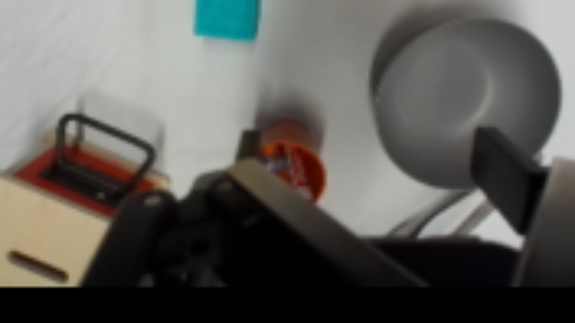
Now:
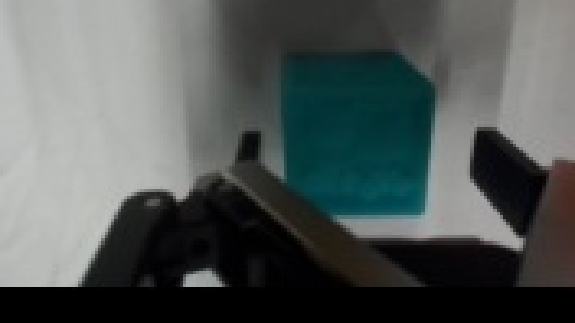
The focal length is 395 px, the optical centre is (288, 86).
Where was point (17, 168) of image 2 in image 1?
[75, 14]
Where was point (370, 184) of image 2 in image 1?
[230, 23]
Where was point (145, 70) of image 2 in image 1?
out of view
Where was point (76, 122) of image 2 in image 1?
out of view
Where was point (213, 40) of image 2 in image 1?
out of view
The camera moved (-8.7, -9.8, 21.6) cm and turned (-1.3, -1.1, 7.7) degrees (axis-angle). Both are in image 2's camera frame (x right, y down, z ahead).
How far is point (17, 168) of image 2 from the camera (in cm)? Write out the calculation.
In image 1: (75, 14)
Lens distortion: small
Without the rotation = (75, 14) rotated by (1.3, 1.1, -7.7) degrees = (76, 34)
Parallax in y = 34 - 168 = -134 px
Pixels from centre = 34 - 86 = -52 px
Depth = (focal length · move down - pixels from centre · move ahead) / parallax = (395 · (-9.8) - (-52) · 21.6) / (-134) = (-3871 - (-1123.2)) / (-134) = -2747.8 / (-134) = 20.5 cm
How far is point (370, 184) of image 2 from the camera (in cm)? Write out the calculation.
In image 1: (230, 23)
Lens distortion: small
Without the rotation = (230, 23) rotated by (1.3, 1.1, -7.7) degrees = (229, 22)
Parallax in y = 22 - 184 = -162 px
Pixels from centre = 22 - 86 = -64 px
Depth = (focal length · move down - pixels from centre · move ahead) / parallax = (395 · (-9.8) - (-64) · 21.6) / (-162) = (-3871 - (-1382.4)) / (-162) = -2488.6 / (-162) = 15.4 cm
